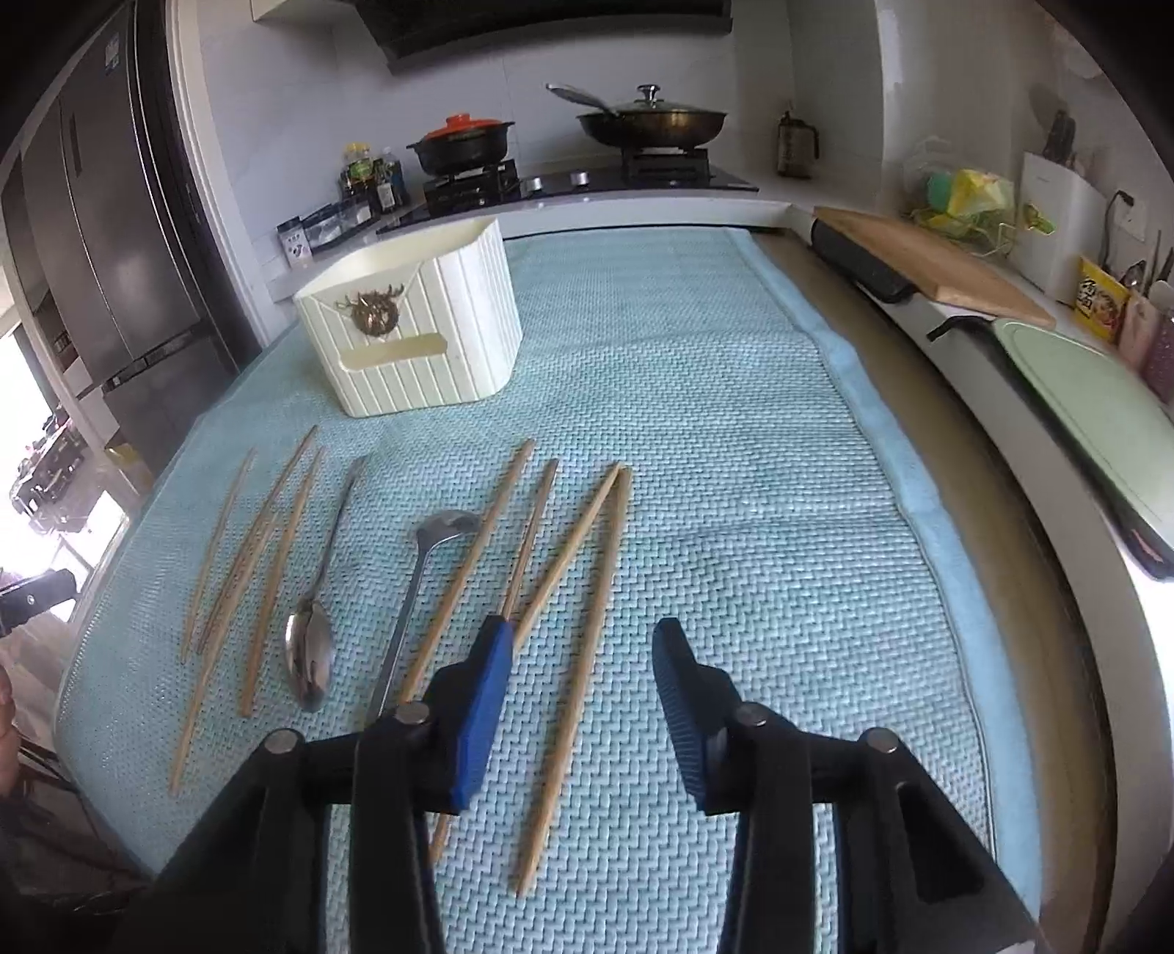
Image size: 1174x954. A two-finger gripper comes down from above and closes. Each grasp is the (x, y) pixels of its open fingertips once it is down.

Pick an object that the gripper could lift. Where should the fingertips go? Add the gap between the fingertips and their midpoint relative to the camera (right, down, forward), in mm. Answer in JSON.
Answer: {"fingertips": [[280, 640], [352, 655]], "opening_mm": 58, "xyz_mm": [-149, 78, 212]}

